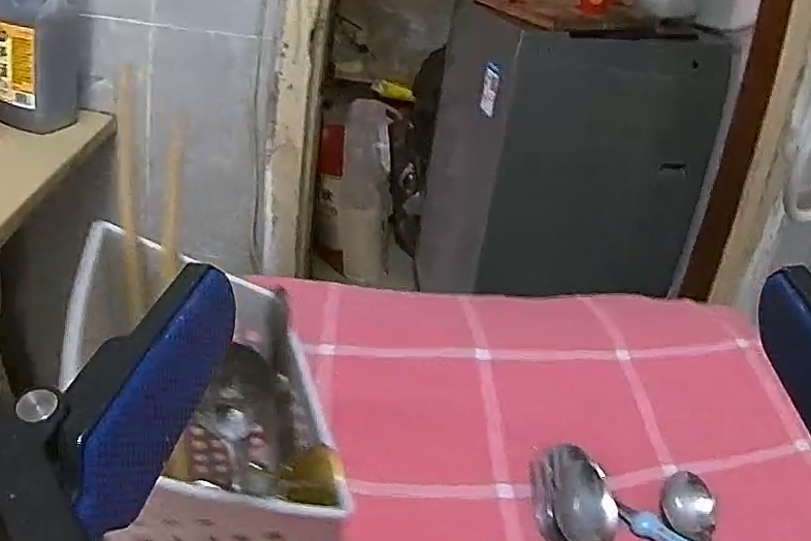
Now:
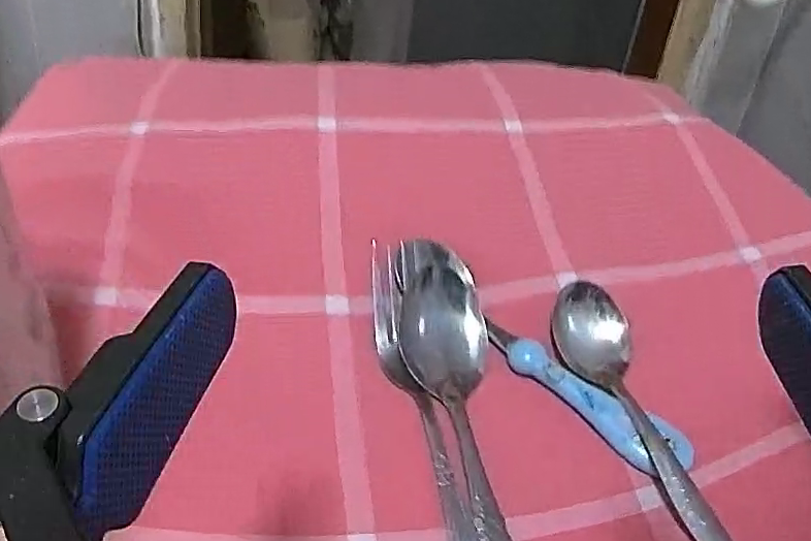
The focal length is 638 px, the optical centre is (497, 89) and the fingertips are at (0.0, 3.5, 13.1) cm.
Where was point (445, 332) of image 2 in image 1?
[592, 510]
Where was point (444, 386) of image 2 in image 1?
out of view
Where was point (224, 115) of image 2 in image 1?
[397, 342]
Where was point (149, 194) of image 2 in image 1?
[346, 405]
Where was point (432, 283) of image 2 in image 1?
[577, 476]
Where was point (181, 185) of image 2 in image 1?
[372, 399]
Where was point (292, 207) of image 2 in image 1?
[463, 419]
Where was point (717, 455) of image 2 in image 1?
out of view
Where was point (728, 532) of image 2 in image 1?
out of view
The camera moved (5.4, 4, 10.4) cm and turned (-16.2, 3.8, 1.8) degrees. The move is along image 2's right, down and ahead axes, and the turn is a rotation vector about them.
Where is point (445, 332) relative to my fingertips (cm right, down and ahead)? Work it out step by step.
Same point in image 1: (592, 510)
Lens distortion: too large to triangulate
Estimated depth ≈ 23.0 cm
Right of the camera ≈ -2.0 cm
Down from the camera ≈ 9.3 cm
Offset = (right, down, depth) - fingertips = (-2.0, 9.3, 23.0) - (0.0, 3.5, 13.1) = (-2.0, 5.8, 9.9) cm
Would the fingertips close on that exact spot? no
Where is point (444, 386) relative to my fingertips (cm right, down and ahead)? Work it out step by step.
Same point in image 1: out of view, so can't triangulate
Estimated depth ≈ 21.9 cm
Right of the camera ≈ -2.0 cm
Down from the camera ≈ 11.1 cm
Offset = (right, down, depth) - fingertips = (-2.0, 11.1, 21.9) - (0.0, 3.5, 13.1) = (-2.0, 7.6, 8.8) cm
Would the fingertips close on that exact spot? no
